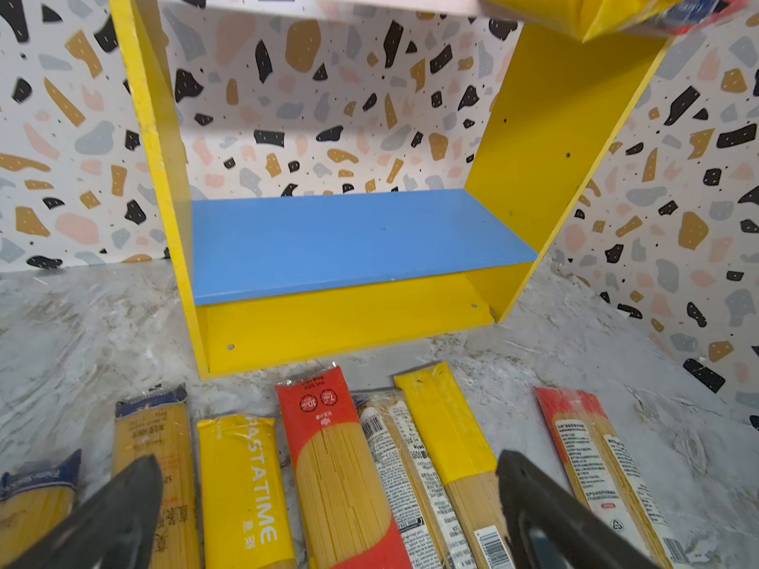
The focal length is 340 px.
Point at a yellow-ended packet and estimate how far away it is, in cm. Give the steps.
Location: (243, 490)
Opposite edges: (201, 495), (283, 490)
Size in the image = sqrt((283 - 201)**2 + (495 - 490)**2) = 82 px
Real size ~ 8.2 cm
Distance = focal length * real size / size in the image = 340 * 8.2 / 82 = 34.0 cm
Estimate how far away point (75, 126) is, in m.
0.478
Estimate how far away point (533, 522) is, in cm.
7.8
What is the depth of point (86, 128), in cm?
48.3
